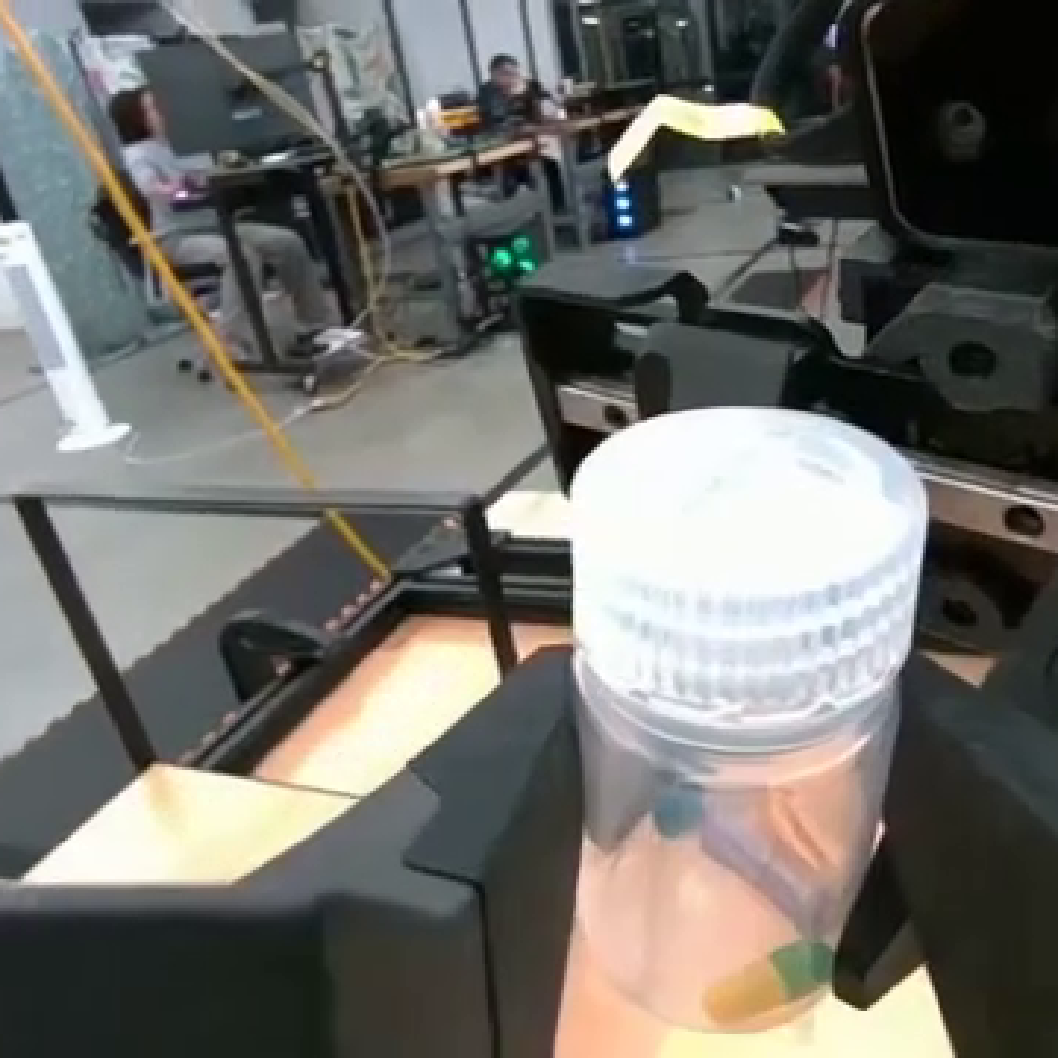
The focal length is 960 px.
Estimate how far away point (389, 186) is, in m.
4.436
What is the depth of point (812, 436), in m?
0.092
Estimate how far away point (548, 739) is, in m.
0.081
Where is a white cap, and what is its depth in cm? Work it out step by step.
Location: (745, 504)
Endpoints: (574, 578), (918, 578)
Span in the image = 918 - 574 = 344 px
Physical span ≈ 3.0 cm
Distance = focal length * physical span / span in the image = 960 * 3.0 / 344 = 8.4 cm
